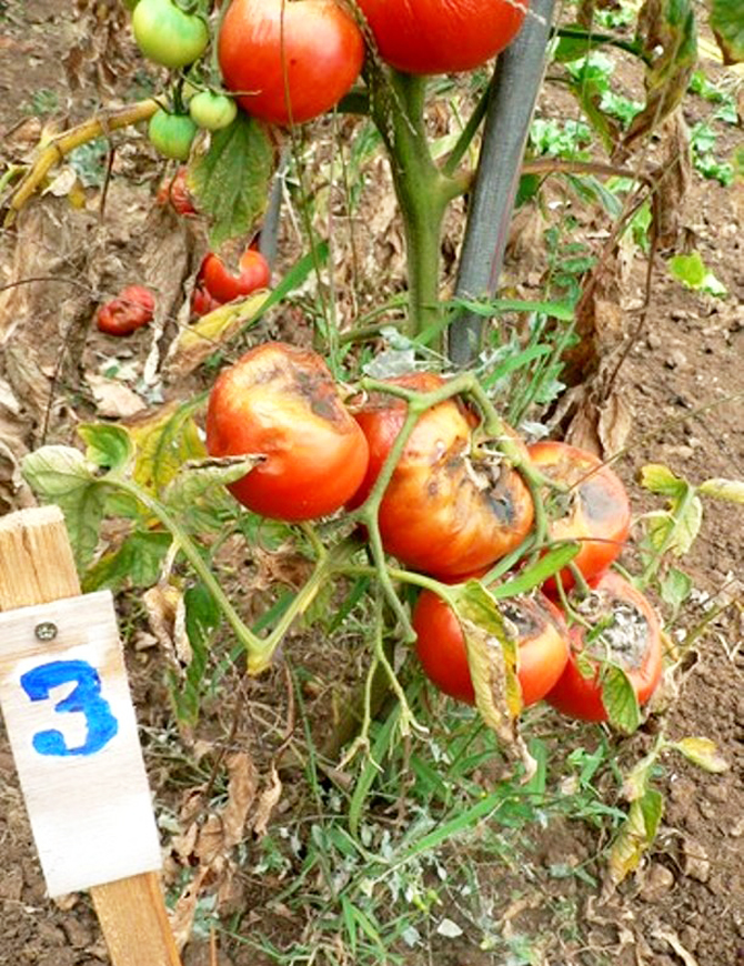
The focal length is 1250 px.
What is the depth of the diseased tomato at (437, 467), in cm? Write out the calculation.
Edges: (365, 404), (496, 562)
Physical size ≈ 15.3 cm
Size in the image = √((496 - 365)² + (562 - 404)²) = 205 px
Depth = focal length · physical size / size in the image = 1250 · 15.3 / 205 = 93.3 cm
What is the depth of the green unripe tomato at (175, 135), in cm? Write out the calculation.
Edges: (173, 113), (173, 160)
Physical size ≈ 3.5 cm
Size in the image = 160 - 113 = 47 px
Depth = focal length · physical size / size in the image = 1250 · 3.5 / 47 = 93.1 cm
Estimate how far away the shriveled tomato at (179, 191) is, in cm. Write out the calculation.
Edges: (181, 166), (181, 215)
Physical size ≈ 4.4 cm
Size in the image = 215 - 166 = 49 px
Depth = focal length · physical size / size in the image = 1250 · 4.4 / 49 = 112.2 cm
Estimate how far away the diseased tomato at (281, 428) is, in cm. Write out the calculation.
Edges: (287, 343), (287, 522)
Physical size ≈ 12.5 cm
Size in the image = 522 - 343 = 179 px
Depth = focal length · physical size / size in the image = 1250 · 12.5 / 179 = 87.3 cm
